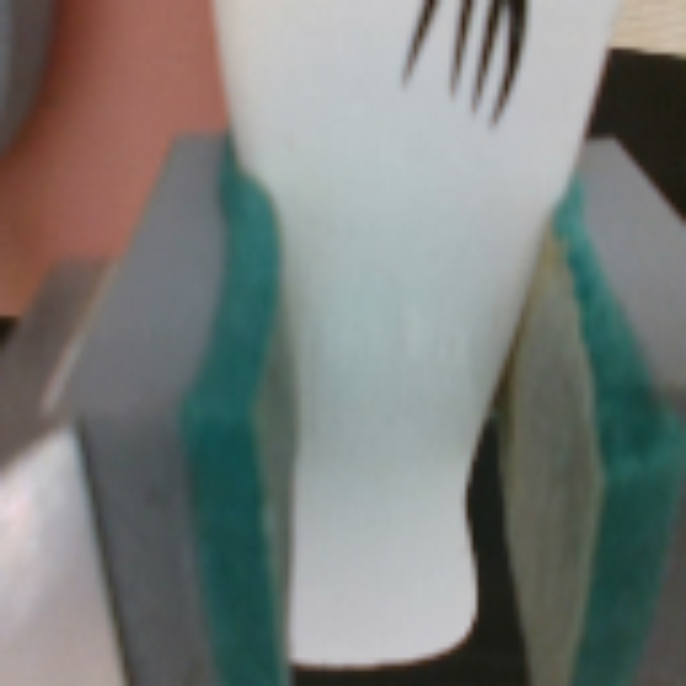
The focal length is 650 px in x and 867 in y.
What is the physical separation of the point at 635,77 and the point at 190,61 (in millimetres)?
167

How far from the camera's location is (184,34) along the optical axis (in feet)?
0.71

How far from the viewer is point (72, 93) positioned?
22.2cm

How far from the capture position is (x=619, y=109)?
25.7cm

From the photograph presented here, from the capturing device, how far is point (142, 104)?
223 millimetres

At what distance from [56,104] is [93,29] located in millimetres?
23

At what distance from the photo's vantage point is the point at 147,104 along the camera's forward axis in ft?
0.73

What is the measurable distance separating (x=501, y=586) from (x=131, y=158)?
22.5 centimetres

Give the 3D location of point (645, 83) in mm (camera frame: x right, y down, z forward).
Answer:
(117, -77, 255)

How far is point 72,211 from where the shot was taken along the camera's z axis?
23.3 centimetres

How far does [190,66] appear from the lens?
0.22 metres

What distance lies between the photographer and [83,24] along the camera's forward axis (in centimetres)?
21.5

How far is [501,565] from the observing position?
31.8 cm

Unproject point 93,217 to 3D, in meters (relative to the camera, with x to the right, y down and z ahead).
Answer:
(-0.088, -0.035, 0.233)

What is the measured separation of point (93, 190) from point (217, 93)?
0.168 feet

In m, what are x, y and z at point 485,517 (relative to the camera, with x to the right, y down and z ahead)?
(0.068, 0.060, 0.310)
